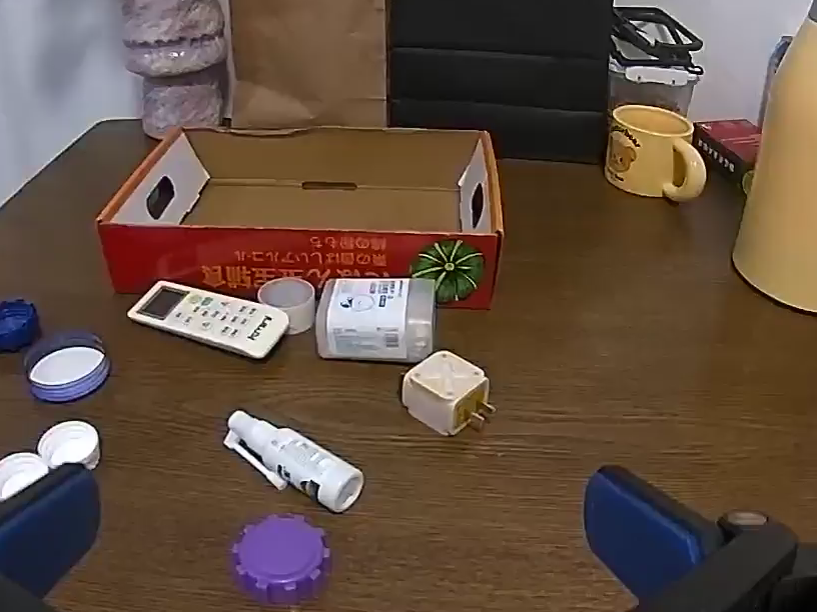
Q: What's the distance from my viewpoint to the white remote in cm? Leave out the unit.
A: 55.0
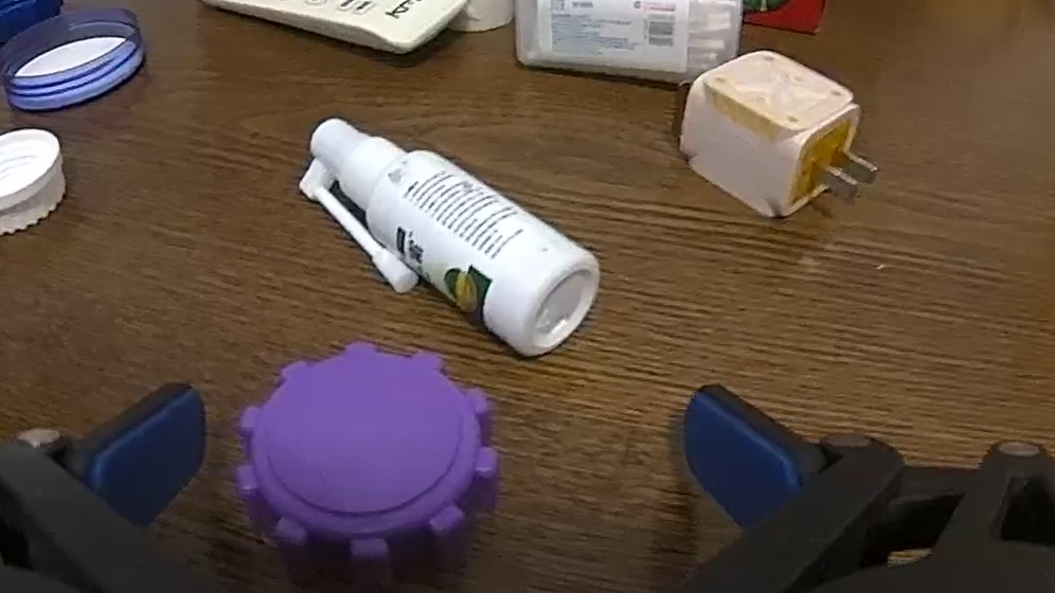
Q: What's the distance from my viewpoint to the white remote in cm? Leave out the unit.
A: 30.6
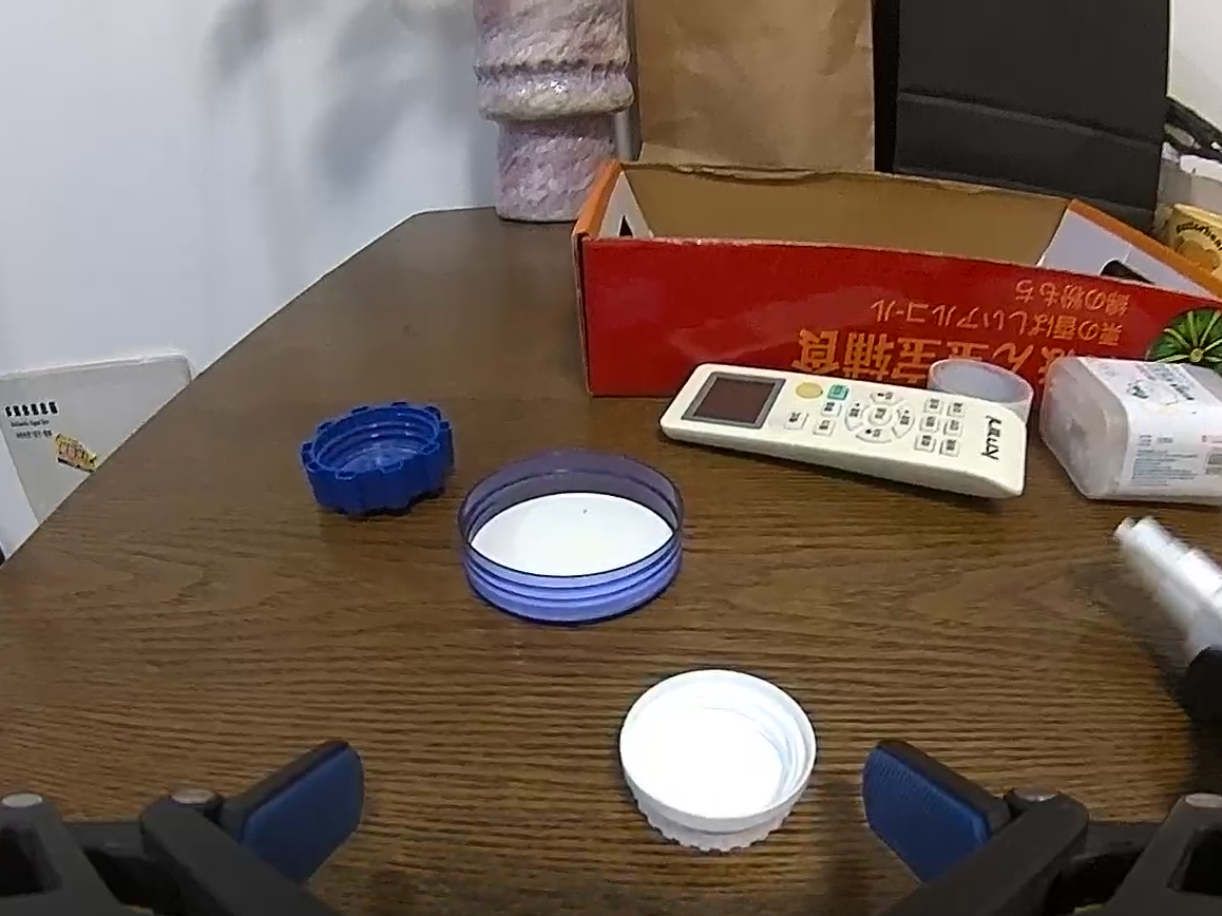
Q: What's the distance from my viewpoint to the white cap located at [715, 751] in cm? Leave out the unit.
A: 15.9
